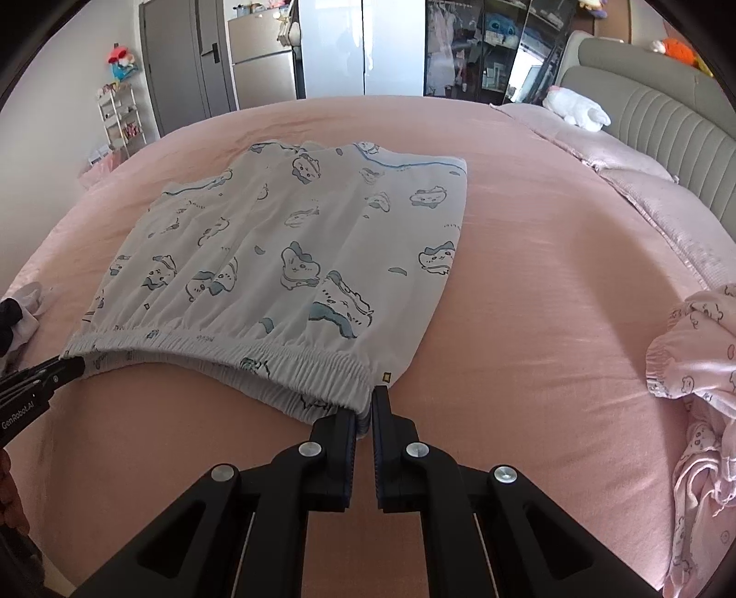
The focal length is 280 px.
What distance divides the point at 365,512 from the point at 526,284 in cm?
18.0

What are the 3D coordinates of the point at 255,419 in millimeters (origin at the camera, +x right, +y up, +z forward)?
(-55, -48, 130)

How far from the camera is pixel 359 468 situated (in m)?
0.12

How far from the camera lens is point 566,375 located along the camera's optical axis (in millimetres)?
138

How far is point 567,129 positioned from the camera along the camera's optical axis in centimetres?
53.1

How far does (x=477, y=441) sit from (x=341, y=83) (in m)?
1.90

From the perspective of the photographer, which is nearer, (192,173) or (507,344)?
(507,344)

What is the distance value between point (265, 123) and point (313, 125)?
17.3 centimetres

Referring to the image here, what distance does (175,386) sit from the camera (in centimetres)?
13.9

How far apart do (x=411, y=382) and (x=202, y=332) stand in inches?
4.81

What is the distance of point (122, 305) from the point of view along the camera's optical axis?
0.570ft

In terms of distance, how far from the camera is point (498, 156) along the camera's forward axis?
374mm

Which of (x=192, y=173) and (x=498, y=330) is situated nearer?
(x=498, y=330)

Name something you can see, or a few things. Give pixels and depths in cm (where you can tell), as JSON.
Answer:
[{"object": "silver refrigerator", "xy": [262, 69]}, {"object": "white plush toy", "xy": [577, 111]}, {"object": "pink sheet", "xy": [552, 276], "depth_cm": 19.2}]

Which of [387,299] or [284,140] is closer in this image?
[387,299]

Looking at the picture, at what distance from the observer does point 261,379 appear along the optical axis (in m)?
0.14

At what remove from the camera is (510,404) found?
0.427ft

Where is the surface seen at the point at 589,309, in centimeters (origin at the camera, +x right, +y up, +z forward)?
(16.7, 1.0, 16.9)
